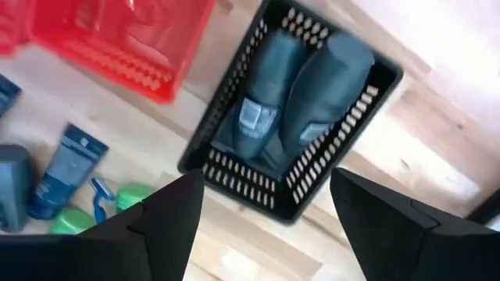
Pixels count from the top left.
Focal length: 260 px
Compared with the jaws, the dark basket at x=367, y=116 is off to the right.
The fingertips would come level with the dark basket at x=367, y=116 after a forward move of 8.8 centimeters.
